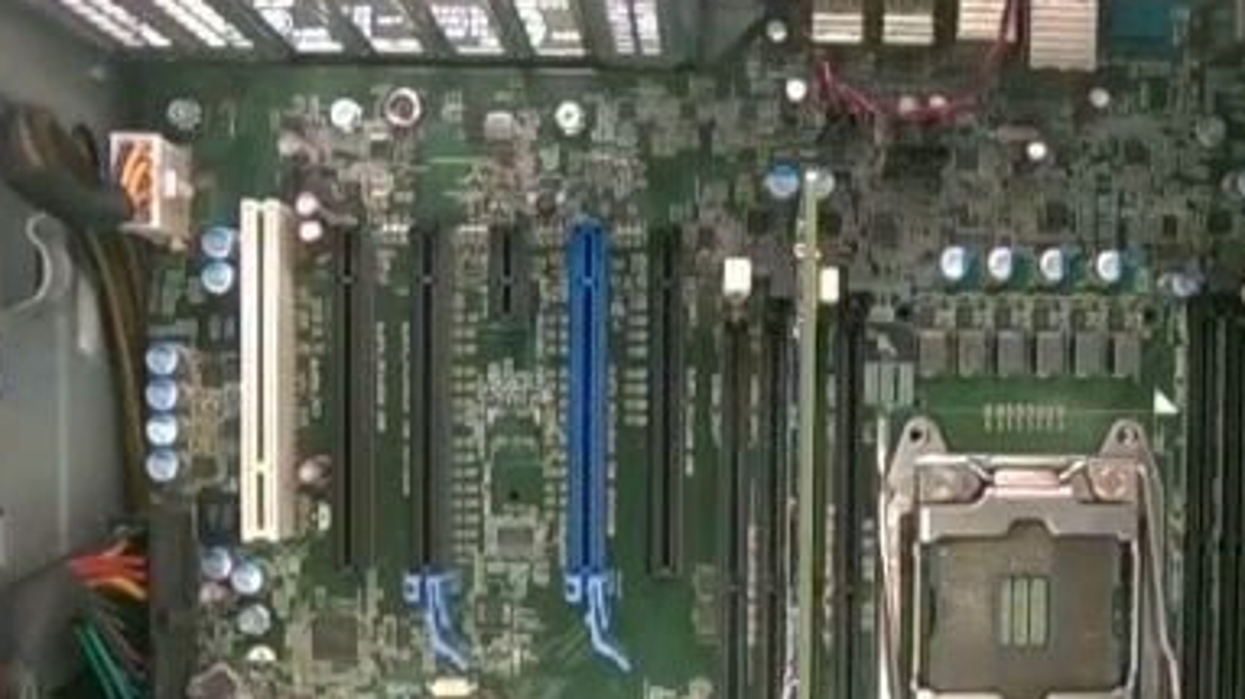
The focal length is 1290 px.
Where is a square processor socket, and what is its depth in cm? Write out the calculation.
Location: (1025, 661)
Edges: (889, 611), (1165, 611)
Size in pixels = 1165 - 889 = 276 px
True size ≈ 7.5 cm
Distance = focal length * true size / size in pixels = 1290 * 7.5 / 276 = 35.1 cm
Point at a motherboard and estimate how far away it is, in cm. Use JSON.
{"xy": [677, 453], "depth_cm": 33.7}
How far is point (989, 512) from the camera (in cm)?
33.7
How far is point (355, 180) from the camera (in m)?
0.333
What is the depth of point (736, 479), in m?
0.338
